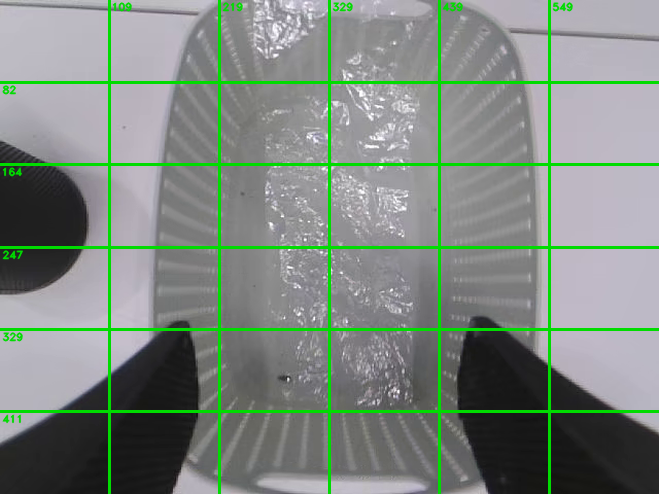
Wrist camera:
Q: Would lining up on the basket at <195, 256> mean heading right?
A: no
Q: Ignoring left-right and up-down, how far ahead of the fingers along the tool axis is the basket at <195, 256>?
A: 0.126 m
